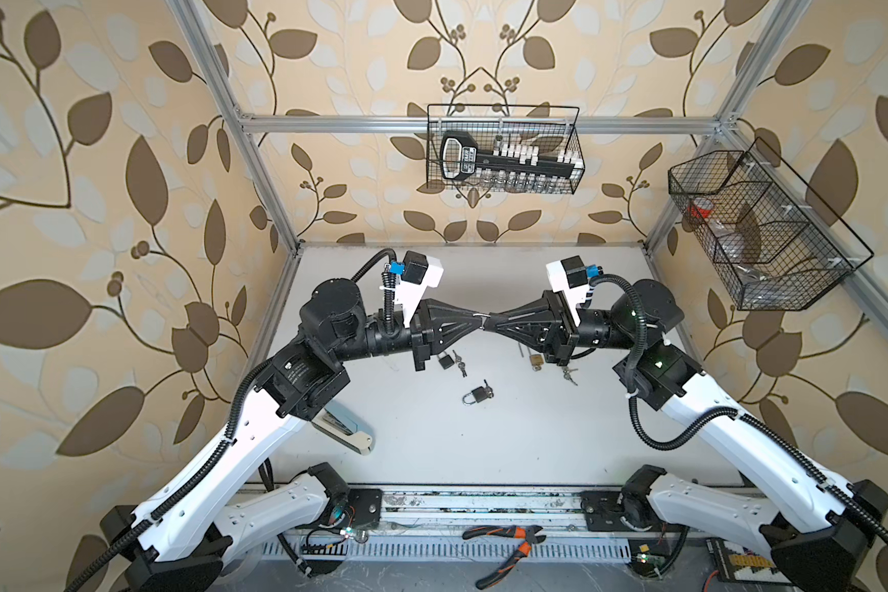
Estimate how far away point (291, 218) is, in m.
1.20
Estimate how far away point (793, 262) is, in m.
0.71
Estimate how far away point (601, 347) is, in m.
0.54
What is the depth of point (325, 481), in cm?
65.9
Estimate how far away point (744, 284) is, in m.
0.64
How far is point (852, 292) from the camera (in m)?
0.61
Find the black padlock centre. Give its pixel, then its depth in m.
(482, 393), 0.906 m
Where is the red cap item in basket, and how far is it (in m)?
(701, 206), 0.884 m
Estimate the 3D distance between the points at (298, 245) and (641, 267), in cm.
112.3
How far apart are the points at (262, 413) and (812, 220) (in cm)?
95.5
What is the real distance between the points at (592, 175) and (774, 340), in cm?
57.9
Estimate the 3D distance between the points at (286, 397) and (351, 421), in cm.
42.7
